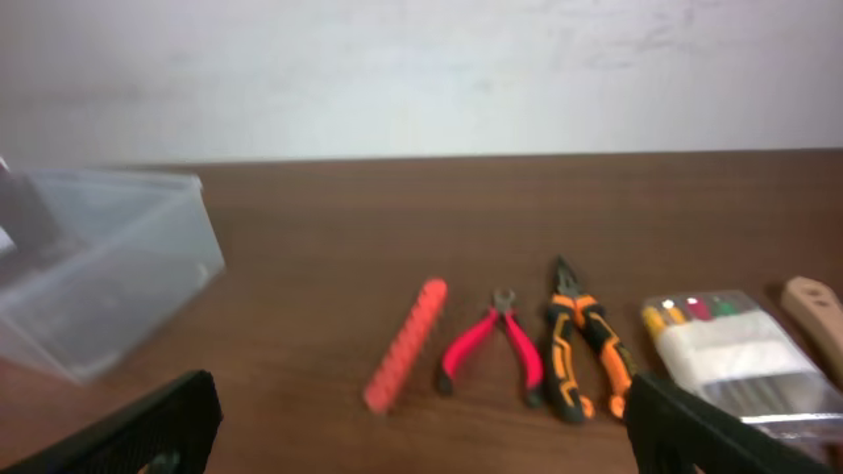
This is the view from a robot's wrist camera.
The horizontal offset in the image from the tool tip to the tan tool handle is 0.275 m to the right.
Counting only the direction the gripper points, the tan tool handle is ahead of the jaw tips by 0.183 m.
